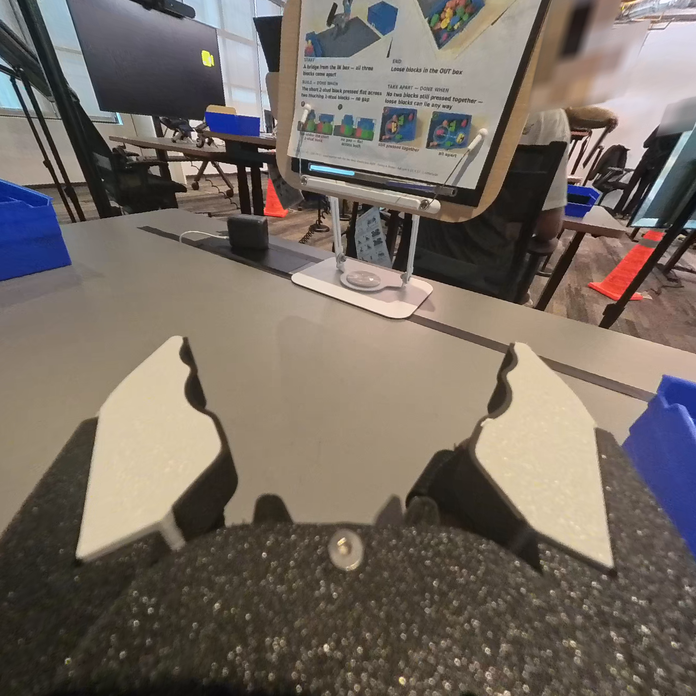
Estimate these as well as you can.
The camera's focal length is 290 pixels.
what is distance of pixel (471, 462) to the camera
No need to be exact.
0.07 m
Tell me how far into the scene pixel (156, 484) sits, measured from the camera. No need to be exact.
0.06 m
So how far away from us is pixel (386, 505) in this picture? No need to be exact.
0.22 m
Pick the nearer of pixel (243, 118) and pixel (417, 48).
Pixel (417, 48)
